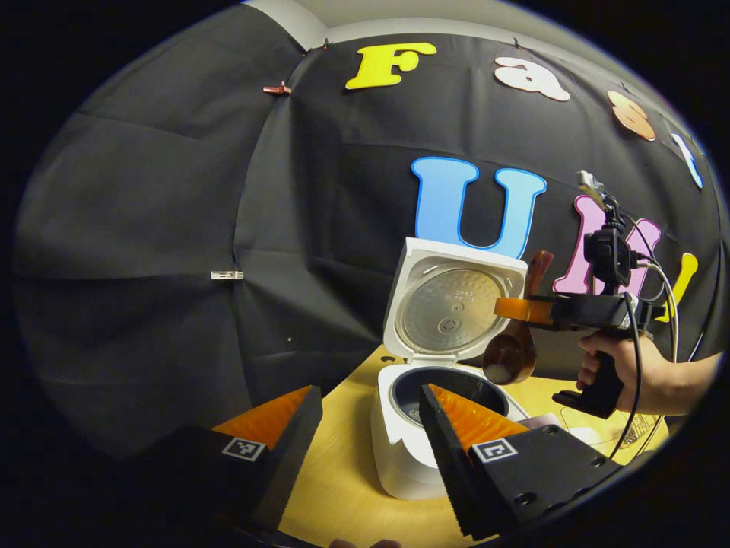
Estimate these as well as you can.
If I'm looking through this camera, how far away is the raised lid @ (452, 308) (mm)? Digits only. -> 395
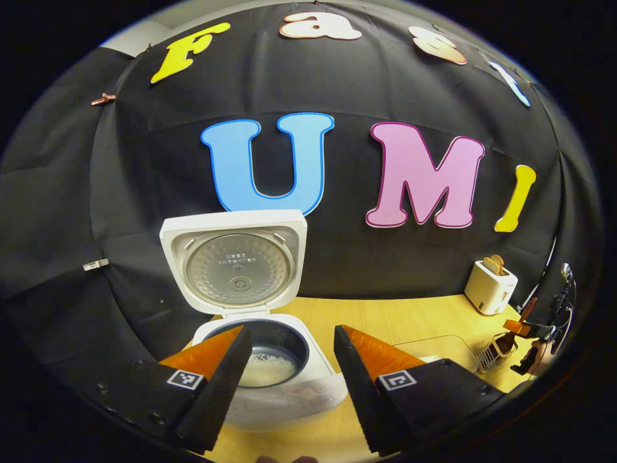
If I'm looking through this camera, how far away is pixel (152, 331) (mm)? Digits only. -> 565
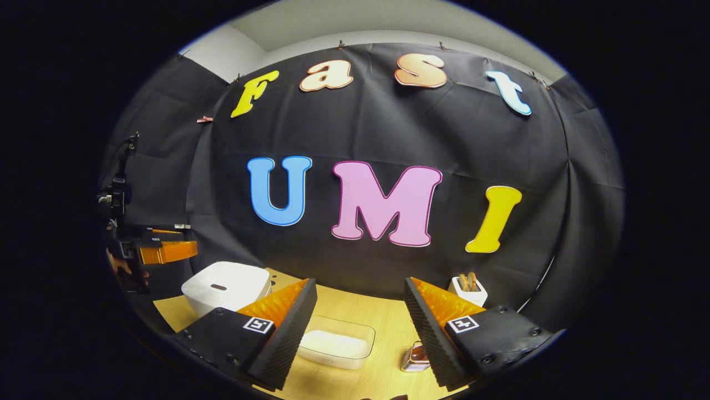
If I'm looking through this camera, how far away is pixel (323, 136) (mm)? Digits only. -> 575
